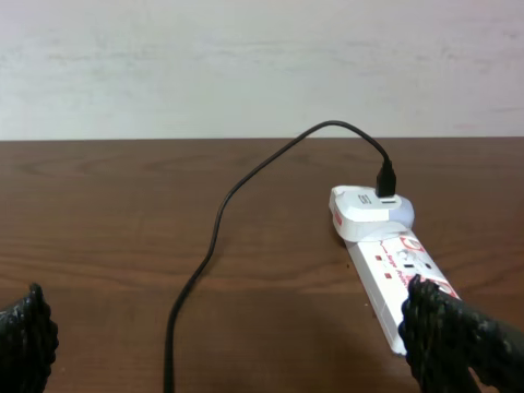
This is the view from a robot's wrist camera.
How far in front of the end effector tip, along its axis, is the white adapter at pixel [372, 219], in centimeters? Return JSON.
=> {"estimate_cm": 21.2}
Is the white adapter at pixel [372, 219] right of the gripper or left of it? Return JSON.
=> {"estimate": "right"}
